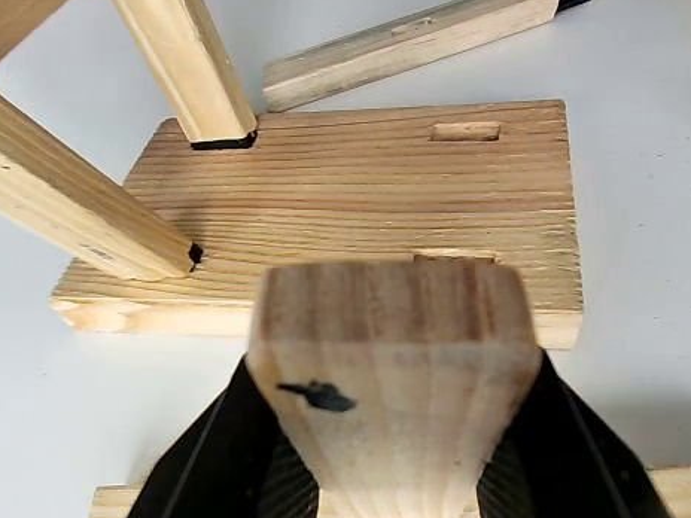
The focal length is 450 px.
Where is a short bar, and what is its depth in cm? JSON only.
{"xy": [395, 386], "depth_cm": 5.8}
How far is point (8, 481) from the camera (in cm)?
18.6
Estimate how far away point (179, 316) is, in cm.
20.3
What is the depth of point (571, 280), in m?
0.173
